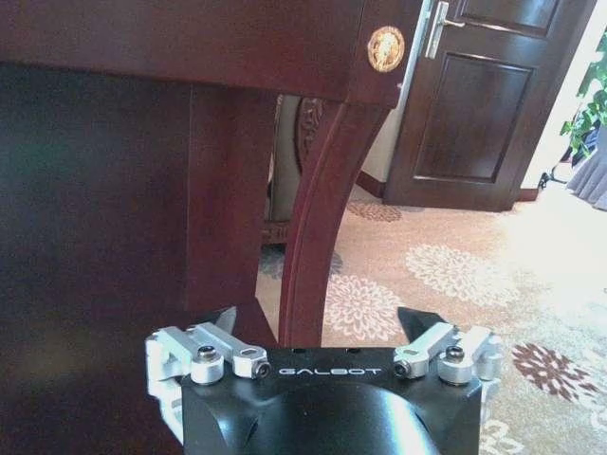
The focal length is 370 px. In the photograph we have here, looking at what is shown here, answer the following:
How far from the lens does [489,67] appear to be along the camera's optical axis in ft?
5.496

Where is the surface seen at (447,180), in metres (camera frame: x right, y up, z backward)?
(0.766, 0.256, -1.924)

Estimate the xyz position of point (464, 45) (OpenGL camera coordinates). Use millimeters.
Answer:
(724, 810, -1619)

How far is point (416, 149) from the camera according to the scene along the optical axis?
183.3cm

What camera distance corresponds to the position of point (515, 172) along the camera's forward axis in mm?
1981

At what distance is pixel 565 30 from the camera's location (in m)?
1.655

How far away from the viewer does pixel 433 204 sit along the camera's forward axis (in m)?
1.974

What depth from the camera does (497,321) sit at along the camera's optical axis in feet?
3.750

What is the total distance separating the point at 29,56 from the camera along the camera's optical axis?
0.898ft

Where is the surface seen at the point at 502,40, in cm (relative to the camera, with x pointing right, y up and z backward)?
(89.9, 84.3, -163.3)

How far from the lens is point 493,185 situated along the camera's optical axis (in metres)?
1.992

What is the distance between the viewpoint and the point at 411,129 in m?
1.794

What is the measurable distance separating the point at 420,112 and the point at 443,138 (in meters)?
0.186
